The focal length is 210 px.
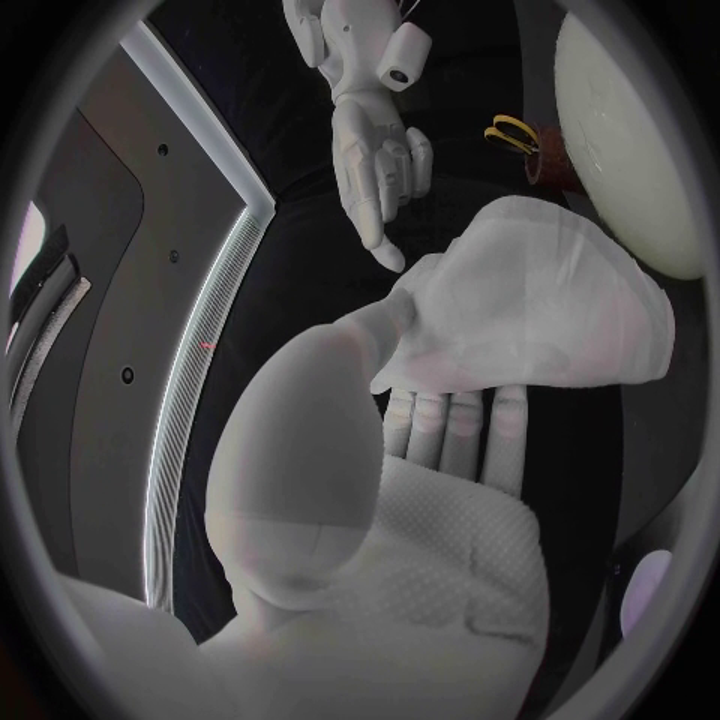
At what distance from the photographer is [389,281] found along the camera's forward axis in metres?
0.685

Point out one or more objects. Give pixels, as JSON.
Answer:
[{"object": "yellow-handled scissors", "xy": [516, 137]}, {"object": "mask", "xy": [528, 311]}]

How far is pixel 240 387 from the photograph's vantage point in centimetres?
88.7
